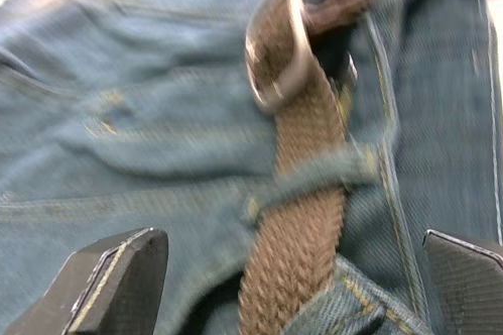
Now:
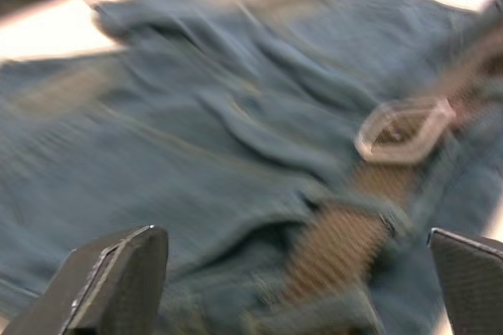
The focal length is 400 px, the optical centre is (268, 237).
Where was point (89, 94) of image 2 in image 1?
out of view
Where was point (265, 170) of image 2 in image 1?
[170, 192]
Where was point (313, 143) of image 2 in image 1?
[214, 127]
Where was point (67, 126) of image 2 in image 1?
out of view
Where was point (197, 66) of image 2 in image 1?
[41, 100]
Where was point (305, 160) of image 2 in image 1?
[213, 155]
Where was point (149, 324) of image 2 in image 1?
on the gripper
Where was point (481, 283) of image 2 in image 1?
on the gripper
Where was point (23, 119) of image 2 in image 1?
out of view
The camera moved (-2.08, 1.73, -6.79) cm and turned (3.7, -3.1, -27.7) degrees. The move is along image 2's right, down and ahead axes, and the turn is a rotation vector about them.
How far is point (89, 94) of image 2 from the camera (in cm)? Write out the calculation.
In image 1: out of view, so can't triangulate
Estimated depth ~ 34.0 cm
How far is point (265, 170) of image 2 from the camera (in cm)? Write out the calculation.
In image 1: (170, 192)
Lens distortion: small
Without the rotation = (170, 192) rotated by (-3.7, 3.1, 27.7) degrees = (218, 183)
Shift in x = 218 - 265 = -47 px
Pixels from centre = 218 - 268 = -50 px
Depth = (focal length * move right - pixels from centre * move ahead) / shift = (400 * (-2.08) - (-50) * (-6.79)) / (-47) = (-832 - 339.5) / (-47) = -1171.5 / (-47) = 24.9 cm
